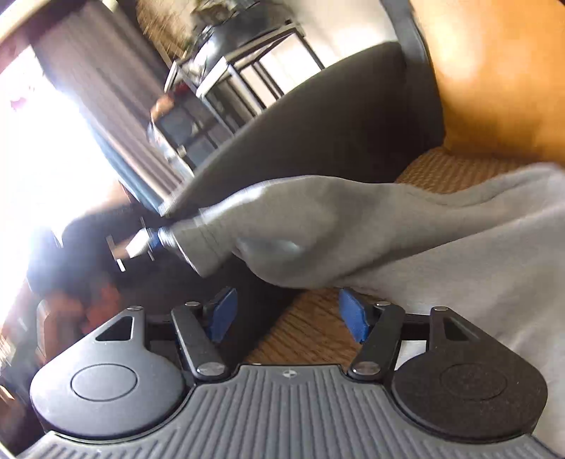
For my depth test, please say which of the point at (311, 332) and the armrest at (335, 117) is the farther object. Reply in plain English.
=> The armrest, by depth.
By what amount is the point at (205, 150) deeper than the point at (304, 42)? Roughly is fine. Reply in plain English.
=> The point at (205, 150) is 552 millimetres farther back.
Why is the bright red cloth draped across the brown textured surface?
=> The cloth is grey, not red.
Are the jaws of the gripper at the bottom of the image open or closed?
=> They are open.
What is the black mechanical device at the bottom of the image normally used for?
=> It is normally used for grasping and holding objects.
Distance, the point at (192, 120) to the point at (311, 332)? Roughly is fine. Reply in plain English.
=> Just about 1240 millimetres.
